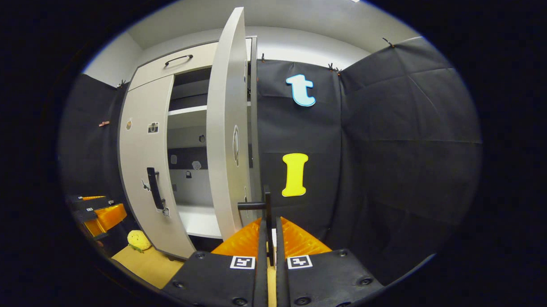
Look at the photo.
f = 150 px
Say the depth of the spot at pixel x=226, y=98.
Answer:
14.3 cm
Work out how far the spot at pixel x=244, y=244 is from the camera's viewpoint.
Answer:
8.5 cm
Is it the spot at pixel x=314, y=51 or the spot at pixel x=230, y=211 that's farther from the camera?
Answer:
the spot at pixel x=314, y=51
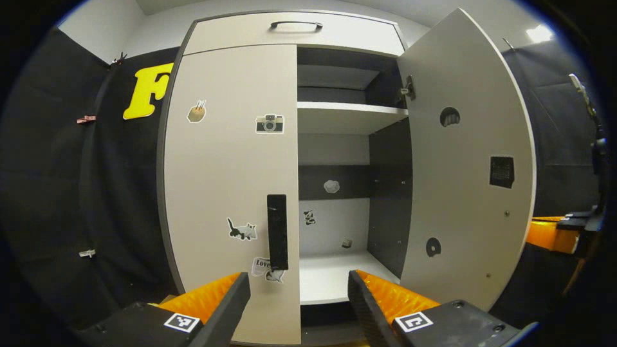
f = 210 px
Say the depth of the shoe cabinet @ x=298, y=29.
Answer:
35.7 cm
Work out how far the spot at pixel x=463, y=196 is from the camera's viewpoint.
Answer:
25.3 cm
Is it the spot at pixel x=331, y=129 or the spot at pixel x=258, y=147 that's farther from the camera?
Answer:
the spot at pixel x=331, y=129
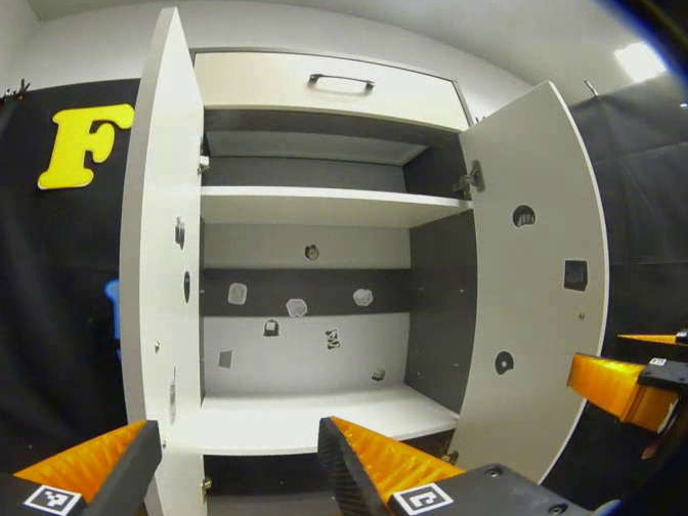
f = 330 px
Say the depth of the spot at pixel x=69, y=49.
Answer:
64.8 cm
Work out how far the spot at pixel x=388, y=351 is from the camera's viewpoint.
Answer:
80.5 cm
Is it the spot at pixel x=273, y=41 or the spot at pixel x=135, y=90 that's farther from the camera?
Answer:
the spot at pixel x=273, y=41
